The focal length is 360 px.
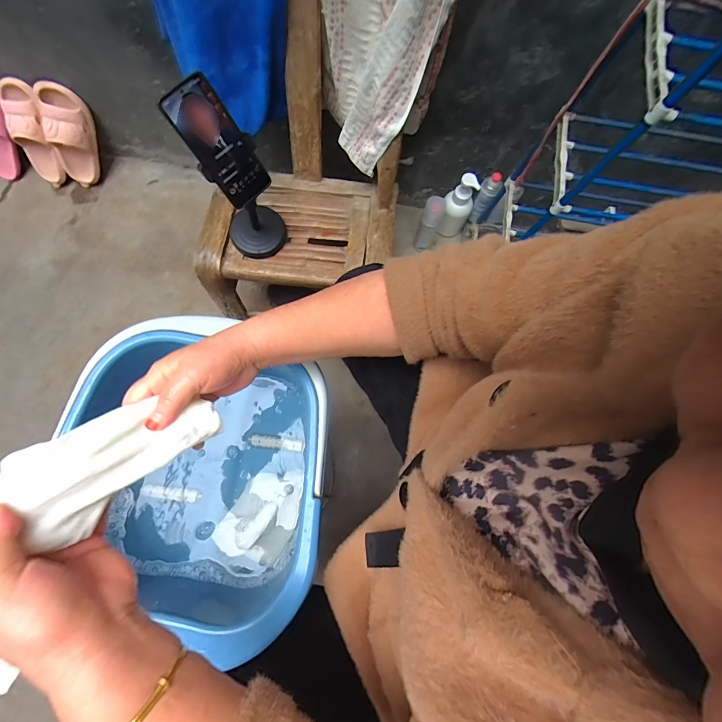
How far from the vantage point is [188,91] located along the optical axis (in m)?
0.482

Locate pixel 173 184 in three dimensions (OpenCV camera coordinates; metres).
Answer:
(-0.589, -0.555, 1.126)

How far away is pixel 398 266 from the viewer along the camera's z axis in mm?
352

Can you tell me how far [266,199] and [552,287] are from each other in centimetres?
68.0

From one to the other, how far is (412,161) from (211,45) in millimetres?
524

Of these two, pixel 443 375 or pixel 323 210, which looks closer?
pixel 443 375

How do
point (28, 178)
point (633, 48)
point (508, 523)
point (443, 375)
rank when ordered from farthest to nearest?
point (28, 178) → point (633, 48) → point (443, 375) → point (508, 523)

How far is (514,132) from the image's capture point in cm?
85.2

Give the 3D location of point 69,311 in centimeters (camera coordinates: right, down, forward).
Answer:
(-78.0, -13.2, 95.9)

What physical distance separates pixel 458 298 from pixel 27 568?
0.350 metres

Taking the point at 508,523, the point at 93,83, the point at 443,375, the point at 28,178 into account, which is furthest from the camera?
the point at 28,178

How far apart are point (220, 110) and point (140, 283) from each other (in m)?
0.639

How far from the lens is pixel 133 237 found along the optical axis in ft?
3.322

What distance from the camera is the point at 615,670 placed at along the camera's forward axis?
138 mm

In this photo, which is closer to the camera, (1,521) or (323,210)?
(1,521)

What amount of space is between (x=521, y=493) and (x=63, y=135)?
1284 mm

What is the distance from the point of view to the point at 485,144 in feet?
2.913

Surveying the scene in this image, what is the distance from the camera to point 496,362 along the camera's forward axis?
0.996ft

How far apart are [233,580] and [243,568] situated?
0.018 m

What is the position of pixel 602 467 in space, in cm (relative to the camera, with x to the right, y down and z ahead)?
(13.3, 5.9, 19.7)

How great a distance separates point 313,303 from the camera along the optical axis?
345 millimetres

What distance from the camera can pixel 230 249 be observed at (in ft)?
2.398
